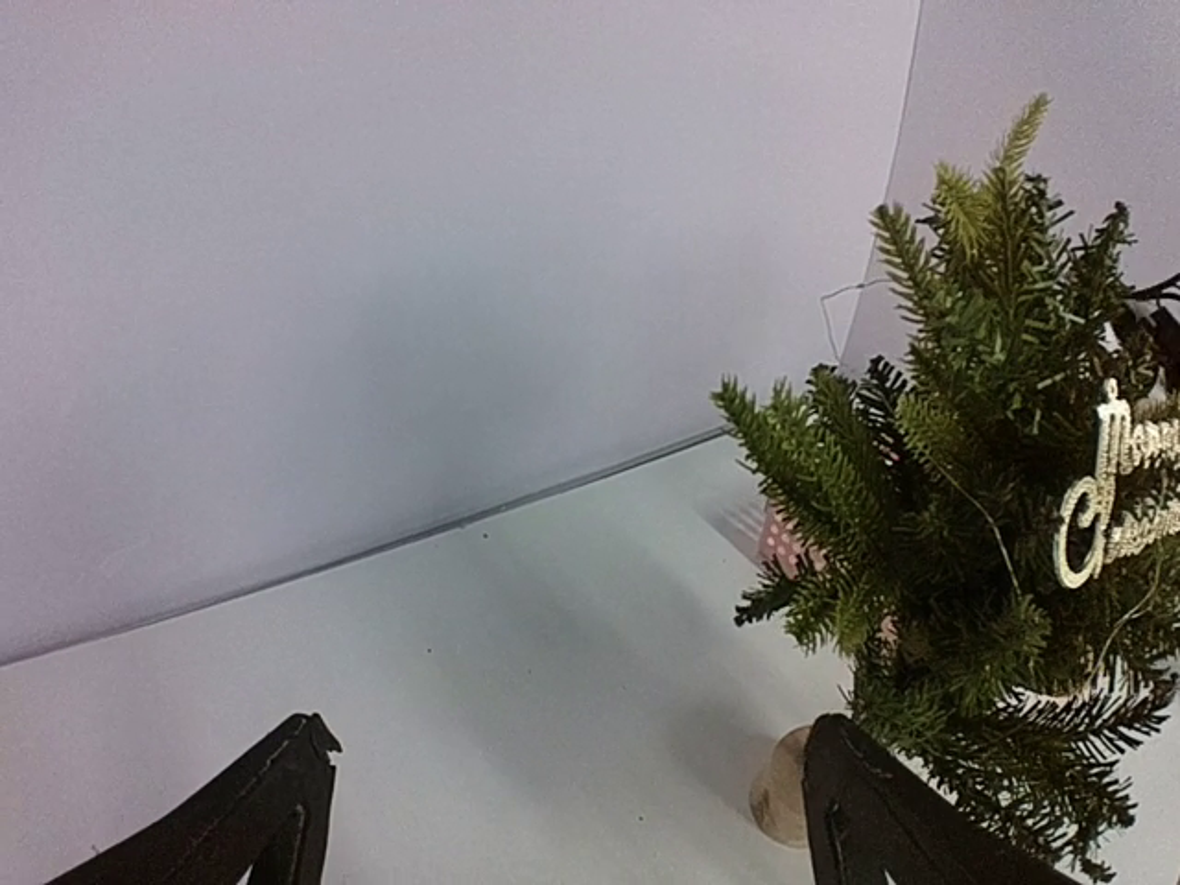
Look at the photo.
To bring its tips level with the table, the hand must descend 12.1 inches.
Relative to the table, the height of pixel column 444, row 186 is 12.2 inches.
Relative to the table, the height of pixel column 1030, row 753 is 7.8 inches.
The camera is 15.8 inches above the table.
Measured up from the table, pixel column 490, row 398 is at 4.5 inches.
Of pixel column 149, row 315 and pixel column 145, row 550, pixel column 149, row 315 is higher.
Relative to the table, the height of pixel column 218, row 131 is 14.4 inches.
